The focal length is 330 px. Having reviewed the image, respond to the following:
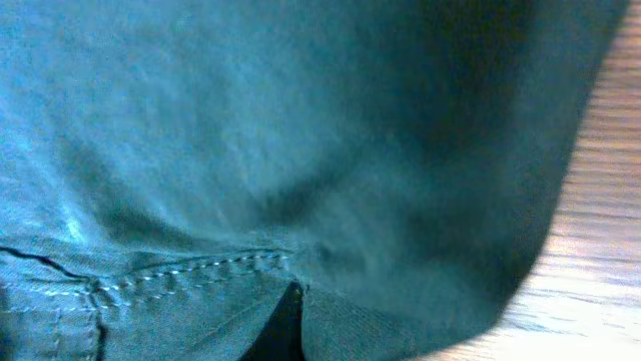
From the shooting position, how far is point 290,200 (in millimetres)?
101

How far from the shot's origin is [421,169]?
0.294 ft

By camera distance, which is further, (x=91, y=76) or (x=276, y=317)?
(x=91, y=76)

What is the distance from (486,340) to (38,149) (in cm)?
16.6

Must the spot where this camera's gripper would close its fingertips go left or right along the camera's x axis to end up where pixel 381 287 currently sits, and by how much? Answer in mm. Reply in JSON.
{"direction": "right", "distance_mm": 19}

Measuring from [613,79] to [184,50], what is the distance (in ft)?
0.368

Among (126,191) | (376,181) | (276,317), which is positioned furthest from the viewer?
(126,191)

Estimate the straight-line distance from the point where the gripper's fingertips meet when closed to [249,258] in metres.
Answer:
0.029

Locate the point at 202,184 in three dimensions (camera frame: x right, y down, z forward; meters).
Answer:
(-0.039, 0.001, 0.108)

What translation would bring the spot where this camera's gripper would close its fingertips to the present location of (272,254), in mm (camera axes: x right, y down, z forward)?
(-15, -10, 13)

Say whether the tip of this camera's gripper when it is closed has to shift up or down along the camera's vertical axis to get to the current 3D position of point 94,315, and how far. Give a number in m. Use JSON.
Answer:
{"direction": "down", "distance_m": 0.020}

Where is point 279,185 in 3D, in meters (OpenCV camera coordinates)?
(-0.013, 0.001, 0.100)

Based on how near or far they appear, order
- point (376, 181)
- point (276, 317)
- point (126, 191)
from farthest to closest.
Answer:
point (126, 191) > point (376, 181) > point (276, 317)

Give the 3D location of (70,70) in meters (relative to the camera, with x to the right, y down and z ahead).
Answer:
(-0.083, -0.037, 0.107)

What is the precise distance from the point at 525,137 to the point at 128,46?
0.384 ft

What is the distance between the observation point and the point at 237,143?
101 millimetres

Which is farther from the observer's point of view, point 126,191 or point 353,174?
point 126,191

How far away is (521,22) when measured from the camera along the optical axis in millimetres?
75

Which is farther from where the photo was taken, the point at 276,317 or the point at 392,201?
the point at 392,201

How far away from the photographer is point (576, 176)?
81 mm

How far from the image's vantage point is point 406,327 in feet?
0.330

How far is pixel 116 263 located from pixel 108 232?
0.014 m

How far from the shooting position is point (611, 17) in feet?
0.237

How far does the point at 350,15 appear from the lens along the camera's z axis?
83mm

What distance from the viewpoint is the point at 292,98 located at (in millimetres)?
93

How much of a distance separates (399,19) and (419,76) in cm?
1.5

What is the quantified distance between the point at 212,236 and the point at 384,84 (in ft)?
0.243
